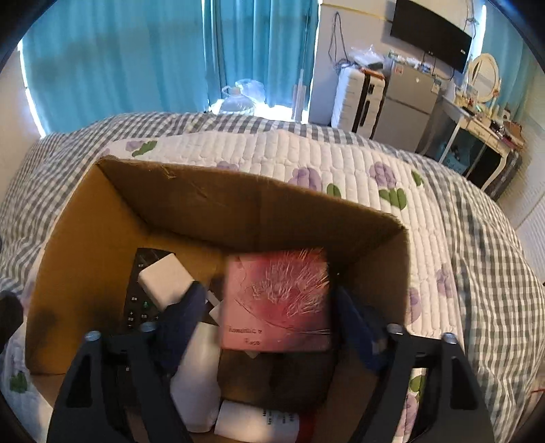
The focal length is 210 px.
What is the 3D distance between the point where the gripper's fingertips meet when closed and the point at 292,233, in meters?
0.039

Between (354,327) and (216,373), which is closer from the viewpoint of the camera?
(354,327)

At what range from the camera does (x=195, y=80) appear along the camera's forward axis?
133.2cm

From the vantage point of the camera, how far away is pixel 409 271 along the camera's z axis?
0.091m

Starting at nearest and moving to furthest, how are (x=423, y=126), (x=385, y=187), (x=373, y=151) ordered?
(x=385, y=187) → (x=373, y=151) → (x=423, y=126)

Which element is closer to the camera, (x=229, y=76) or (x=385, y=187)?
(x=385, y=187)

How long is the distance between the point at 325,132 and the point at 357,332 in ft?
0.989

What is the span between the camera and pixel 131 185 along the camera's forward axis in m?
0.132

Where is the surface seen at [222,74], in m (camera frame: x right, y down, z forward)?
(-0.471, -1.455, 1.539)

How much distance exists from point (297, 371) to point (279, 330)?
54mm

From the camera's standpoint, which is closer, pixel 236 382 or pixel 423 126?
pixel 236 382

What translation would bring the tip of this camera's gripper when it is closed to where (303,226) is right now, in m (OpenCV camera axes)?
(0.019, -0.038, 0.005)

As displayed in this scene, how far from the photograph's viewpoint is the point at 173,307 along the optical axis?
0.084 meters

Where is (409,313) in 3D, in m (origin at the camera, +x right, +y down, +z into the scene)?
(0.139, 0.086, 0.168)

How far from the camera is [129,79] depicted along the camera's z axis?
0.732 meters

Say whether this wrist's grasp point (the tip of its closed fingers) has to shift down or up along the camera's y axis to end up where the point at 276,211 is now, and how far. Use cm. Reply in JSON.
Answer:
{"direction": "up", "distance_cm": 4.7}

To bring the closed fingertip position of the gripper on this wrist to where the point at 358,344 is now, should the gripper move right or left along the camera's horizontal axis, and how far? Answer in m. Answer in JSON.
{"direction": "right", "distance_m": 0.035}

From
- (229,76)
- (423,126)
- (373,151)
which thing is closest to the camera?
(373,151)

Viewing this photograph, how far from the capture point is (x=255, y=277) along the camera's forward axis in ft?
0.382

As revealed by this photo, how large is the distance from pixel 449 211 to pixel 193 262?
0.345 meters

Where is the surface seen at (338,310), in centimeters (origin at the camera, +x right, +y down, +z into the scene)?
(3.5, 4.3, 10.1)

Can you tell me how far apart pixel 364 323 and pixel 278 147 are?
0.232 metres

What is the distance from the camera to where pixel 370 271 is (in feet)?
0.430

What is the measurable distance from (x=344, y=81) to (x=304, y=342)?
1594mm

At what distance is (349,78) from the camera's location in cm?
104.2

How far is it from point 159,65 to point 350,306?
154.1 cm

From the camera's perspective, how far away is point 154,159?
10.08 inches
